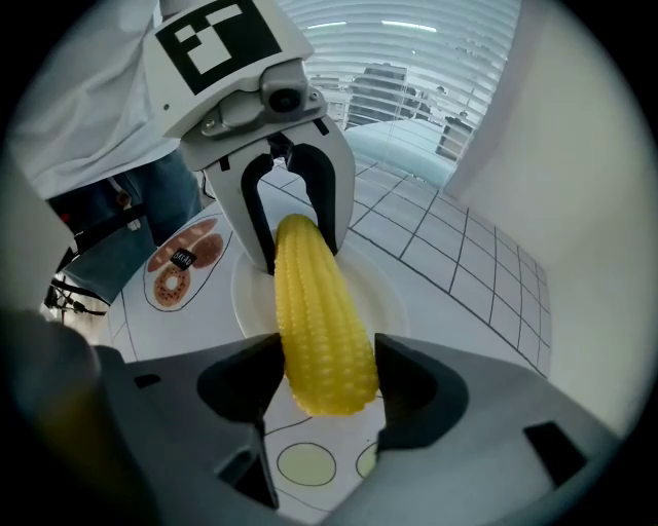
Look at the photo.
[request] Give me the depth of pixel column 313, row 352. Tell me briefly.
[reply] Looks like 6.9 centimetres.
[request] For the log: distance between pixel column 322, row 354 and pixel column 358, row 257? Tell me briefly.
[reply] ~11.4 centimetres
[request] I want to know how far pixel column 357, row 235 is from pixel column 269, row 166. Tell me briefly.
[reply] Roughly 11.9 centimetres in a straight line.
